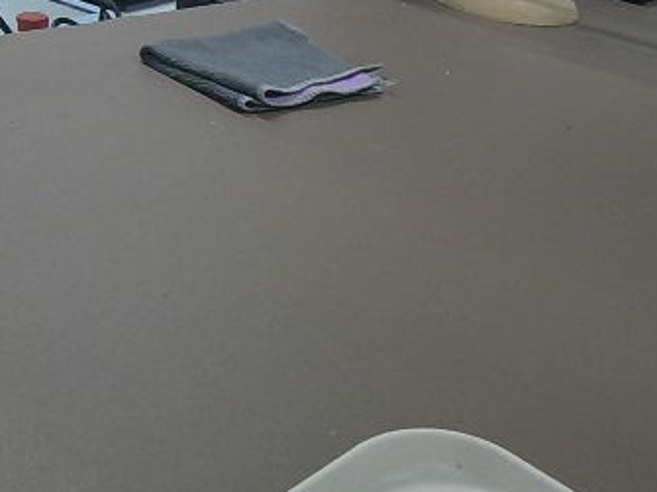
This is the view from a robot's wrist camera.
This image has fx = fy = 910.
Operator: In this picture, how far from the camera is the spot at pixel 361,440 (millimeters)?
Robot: Roughly 301 millimeters.
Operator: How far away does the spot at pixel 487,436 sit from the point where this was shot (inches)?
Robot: Roughly 12.1 inches.
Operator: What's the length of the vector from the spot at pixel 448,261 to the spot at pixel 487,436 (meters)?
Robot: Roughly 0.121 meters.
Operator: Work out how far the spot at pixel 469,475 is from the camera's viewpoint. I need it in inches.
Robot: Roughly 11.0 inches.
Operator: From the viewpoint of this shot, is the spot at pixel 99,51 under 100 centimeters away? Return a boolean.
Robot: True
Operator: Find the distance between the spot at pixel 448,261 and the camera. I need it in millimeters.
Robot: Roughly 415 millimeters.
